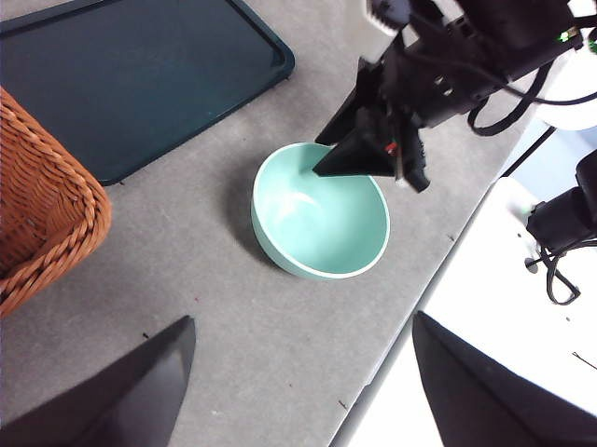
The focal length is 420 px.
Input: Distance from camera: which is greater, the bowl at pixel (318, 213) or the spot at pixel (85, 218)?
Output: the bowl at pixel (318, 213)
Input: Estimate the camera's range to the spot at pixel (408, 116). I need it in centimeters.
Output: 31.1cm
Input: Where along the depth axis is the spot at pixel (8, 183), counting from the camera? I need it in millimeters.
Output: 284mm
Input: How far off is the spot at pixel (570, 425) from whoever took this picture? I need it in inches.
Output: 2.7in
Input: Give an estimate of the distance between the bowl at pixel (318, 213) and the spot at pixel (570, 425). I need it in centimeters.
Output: 33.2cm
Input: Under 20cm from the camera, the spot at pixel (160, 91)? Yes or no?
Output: no
